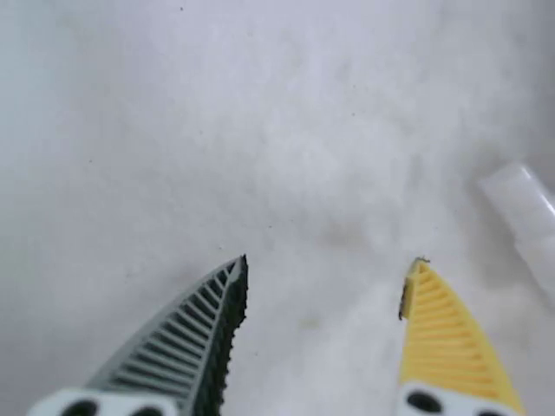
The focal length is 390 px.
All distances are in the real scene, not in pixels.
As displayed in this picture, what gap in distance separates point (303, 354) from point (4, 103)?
15.4 centimetres

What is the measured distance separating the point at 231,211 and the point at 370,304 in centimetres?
6.3

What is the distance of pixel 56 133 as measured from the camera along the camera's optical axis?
0.508 feet

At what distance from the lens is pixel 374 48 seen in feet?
0.486

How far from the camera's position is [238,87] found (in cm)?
15.1

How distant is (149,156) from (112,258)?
4.2cm

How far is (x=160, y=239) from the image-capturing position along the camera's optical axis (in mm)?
150

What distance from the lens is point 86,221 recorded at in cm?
15.3

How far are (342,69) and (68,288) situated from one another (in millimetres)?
135

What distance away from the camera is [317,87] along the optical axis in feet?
0.489

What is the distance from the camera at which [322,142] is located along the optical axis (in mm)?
150

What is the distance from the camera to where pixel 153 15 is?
0.506 feet

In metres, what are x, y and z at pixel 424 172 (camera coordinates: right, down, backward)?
(0.055, -0.014, -0.146)

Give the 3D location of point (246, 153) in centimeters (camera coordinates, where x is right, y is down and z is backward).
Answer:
(-1.2, -2.1, -14.9)

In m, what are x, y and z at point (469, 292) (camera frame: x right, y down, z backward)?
(0.069, 0.030, -0.141)

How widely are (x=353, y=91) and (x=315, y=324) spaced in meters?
0.089

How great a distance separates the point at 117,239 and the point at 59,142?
4.5 centimetres

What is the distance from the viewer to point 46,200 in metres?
0.155
